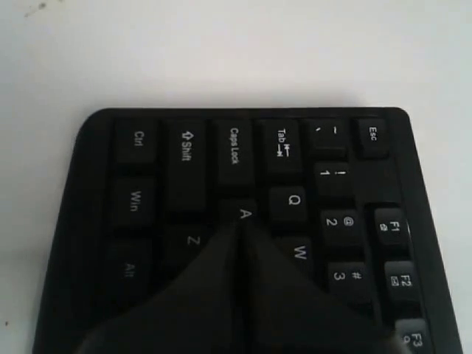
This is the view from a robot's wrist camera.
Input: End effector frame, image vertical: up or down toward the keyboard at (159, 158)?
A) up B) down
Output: A
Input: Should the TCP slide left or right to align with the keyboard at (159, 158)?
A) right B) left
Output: B
